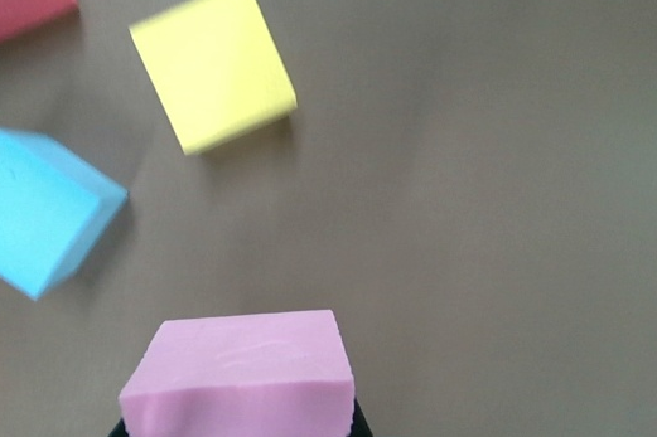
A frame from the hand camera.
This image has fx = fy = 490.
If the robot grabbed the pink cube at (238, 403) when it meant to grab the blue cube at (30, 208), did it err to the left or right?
Right.
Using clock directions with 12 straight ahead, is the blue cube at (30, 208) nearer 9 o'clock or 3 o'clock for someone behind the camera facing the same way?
9 o'clock.
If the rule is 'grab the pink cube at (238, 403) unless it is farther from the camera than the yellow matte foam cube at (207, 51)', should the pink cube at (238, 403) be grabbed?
Yes.
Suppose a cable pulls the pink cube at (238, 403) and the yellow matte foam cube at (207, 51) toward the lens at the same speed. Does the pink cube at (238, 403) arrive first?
Yes.
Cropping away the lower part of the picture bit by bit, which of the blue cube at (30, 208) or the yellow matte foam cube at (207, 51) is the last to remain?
The yellow matte foam cube.
